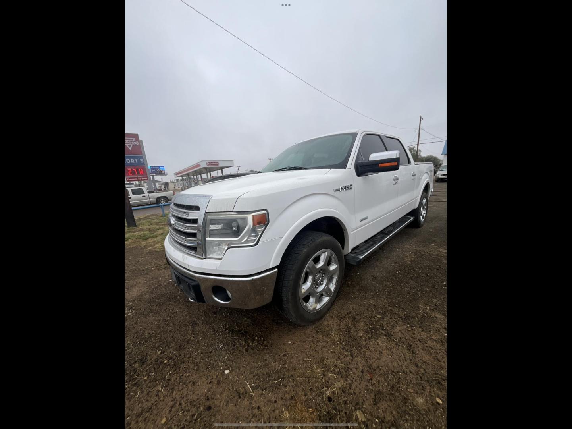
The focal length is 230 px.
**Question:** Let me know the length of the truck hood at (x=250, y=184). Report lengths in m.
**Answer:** 1.54

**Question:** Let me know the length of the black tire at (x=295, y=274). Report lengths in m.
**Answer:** 0.91

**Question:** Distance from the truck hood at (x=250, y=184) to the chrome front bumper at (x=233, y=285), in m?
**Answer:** 1.01

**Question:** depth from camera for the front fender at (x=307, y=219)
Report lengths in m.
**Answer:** 2.30

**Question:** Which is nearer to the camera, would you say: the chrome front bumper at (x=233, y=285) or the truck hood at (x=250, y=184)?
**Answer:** chrome front bumper

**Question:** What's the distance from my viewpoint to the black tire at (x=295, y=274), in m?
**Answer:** 2.20

